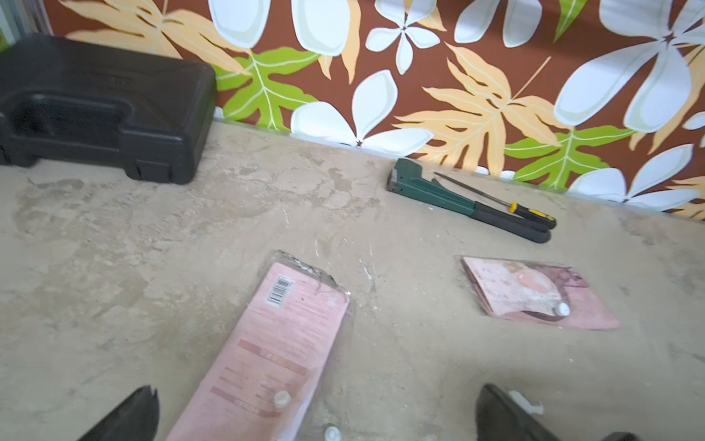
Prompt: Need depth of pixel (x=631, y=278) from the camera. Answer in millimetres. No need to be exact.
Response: 464 mm from the camera.

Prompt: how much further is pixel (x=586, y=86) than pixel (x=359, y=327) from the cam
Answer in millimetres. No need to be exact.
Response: Roughly 207 mm.

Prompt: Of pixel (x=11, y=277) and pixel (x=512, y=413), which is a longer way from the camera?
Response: That's pixel (x=11, y=277).

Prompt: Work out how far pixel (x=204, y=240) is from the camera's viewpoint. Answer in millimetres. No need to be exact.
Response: Depth: 313 mm.

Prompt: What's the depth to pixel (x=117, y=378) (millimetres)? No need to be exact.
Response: Somewhere near 214 mm.

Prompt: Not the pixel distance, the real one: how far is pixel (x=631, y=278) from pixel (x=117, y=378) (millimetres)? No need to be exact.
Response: Just about 586 mm.

